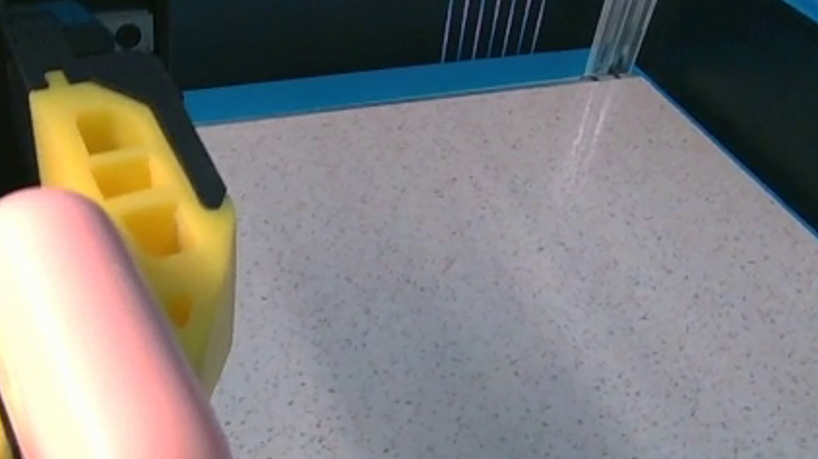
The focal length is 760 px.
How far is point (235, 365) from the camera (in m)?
0.49
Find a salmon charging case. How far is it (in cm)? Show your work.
Pixel: (117, 432)
Edge pixels: (14, 437), (191, 369)
Size in the image = sqrt((191 - 14)^2 + (437 - 369)^2) = 190 px
True size: about 2.2 cm
Depth = focal length * true size / size in the image = 760 * 2.2 / 190 = 8.8 cm
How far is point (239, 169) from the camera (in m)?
0.64
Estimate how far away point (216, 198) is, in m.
0.13
